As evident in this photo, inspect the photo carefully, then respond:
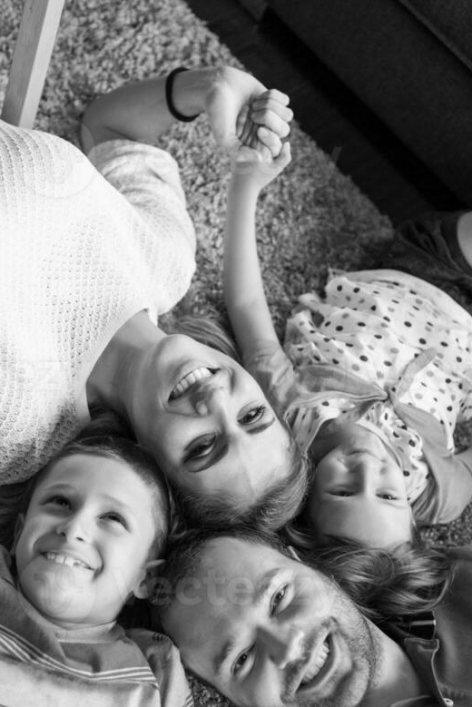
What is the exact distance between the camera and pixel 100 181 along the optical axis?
1.20 meters

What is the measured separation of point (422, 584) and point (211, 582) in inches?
13.4

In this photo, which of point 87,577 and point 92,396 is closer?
point 87,577

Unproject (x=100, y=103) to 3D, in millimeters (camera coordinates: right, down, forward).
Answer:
(-209, -386, 1387)

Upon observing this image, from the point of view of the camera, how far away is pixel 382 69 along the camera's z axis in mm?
1540

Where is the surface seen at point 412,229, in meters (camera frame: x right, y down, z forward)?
(0.30, -0.21, 1.51)

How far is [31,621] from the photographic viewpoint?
101 centimetres

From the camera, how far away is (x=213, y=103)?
1.24 metres

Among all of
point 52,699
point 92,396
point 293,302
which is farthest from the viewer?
point 293,302

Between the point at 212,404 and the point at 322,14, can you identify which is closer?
the point at 212,404

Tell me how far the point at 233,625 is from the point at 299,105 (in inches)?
40.0

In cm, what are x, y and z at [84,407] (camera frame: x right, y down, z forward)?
(-20, 7, 118)

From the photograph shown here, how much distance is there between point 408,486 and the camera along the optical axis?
129 cm

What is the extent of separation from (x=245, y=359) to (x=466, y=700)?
0.55 m

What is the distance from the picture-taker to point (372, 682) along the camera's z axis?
3.63ft

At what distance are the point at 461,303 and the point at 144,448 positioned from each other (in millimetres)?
621

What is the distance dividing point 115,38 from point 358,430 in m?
0.77

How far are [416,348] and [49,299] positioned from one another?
571mm

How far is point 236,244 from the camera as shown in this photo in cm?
134

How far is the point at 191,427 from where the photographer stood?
1.09m

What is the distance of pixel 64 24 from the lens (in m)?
1.47

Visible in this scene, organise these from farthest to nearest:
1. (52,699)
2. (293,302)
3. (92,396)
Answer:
(293,302) > (92,396) > (52,699)
